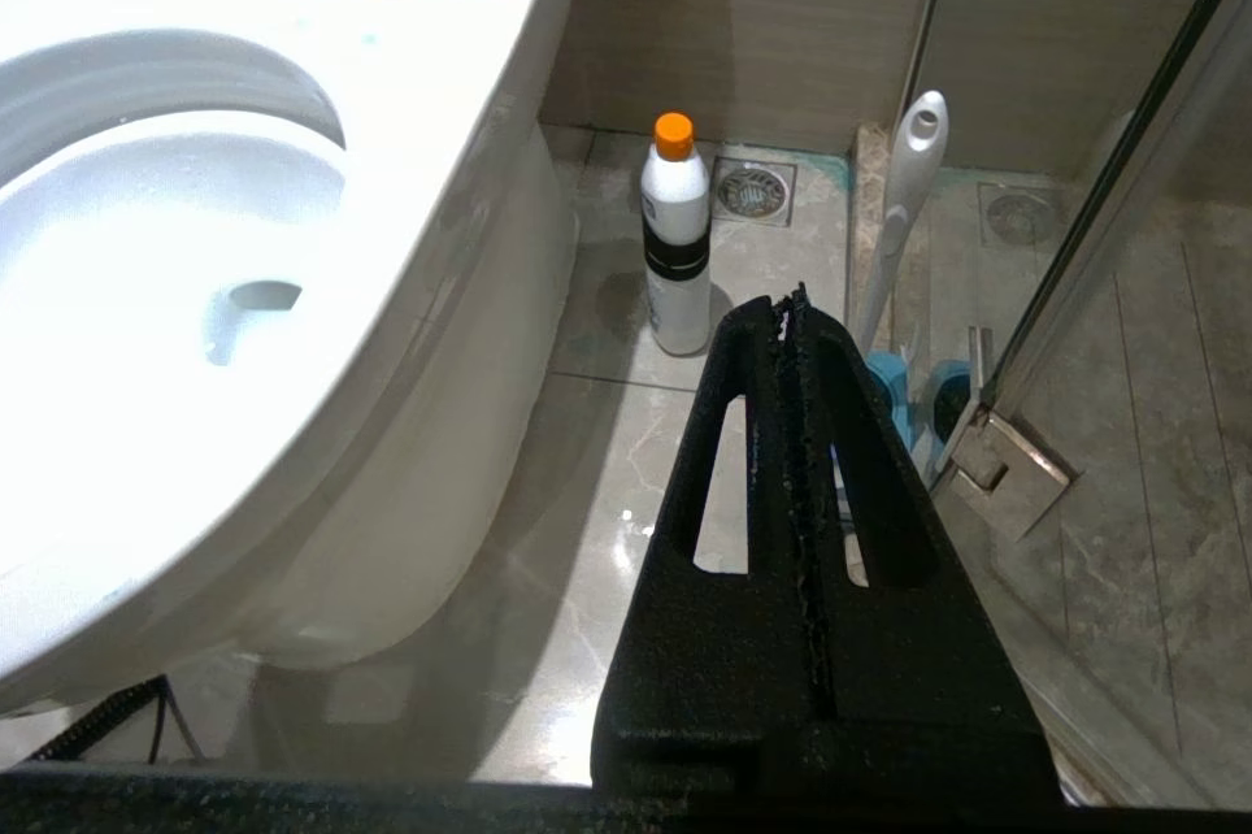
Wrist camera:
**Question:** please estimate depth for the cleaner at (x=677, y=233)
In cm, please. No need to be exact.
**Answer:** approx. 74cm

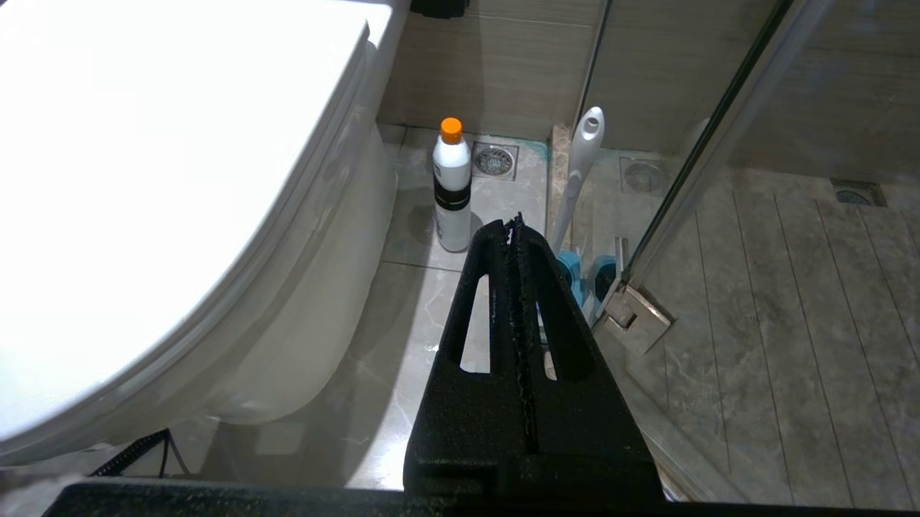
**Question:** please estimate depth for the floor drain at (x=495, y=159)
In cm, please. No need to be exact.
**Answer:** approx. 103cm

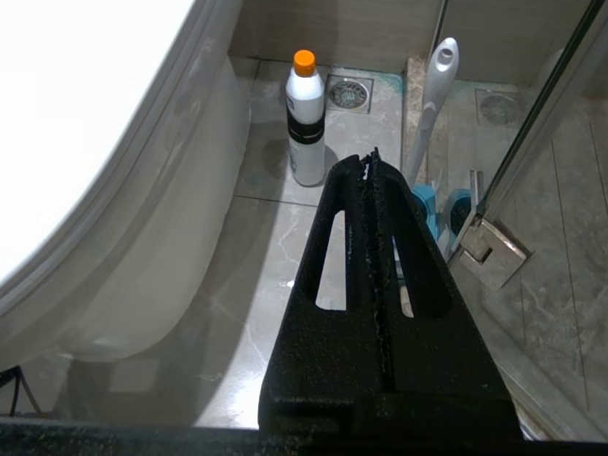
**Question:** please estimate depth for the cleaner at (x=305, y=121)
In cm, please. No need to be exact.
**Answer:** approx. 75cm

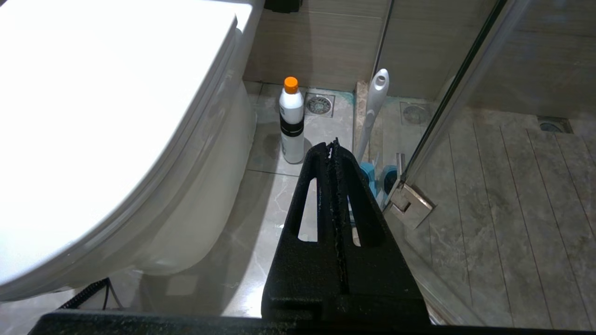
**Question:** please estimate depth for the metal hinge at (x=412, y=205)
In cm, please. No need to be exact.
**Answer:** approx. 48cm

